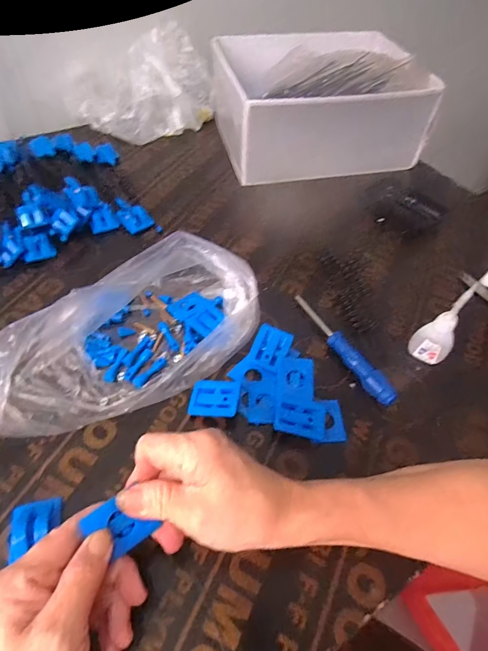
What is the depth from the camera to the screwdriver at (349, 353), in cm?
40.6
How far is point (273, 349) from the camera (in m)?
0.392
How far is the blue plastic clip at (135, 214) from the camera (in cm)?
53.2
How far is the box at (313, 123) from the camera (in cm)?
63.5
